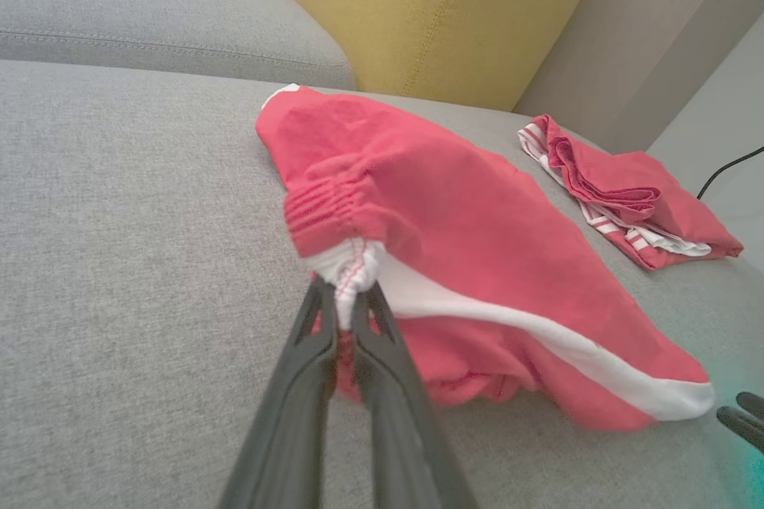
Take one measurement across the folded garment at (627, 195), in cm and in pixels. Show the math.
Real size ≈ 19.5 cm
Edges: (541, 115), (695, 259)
Size in pixels = √((695 − 541)² + (259 − 115)²) = 211 px
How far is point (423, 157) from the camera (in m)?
0.11
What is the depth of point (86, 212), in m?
0.18
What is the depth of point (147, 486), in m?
0.12
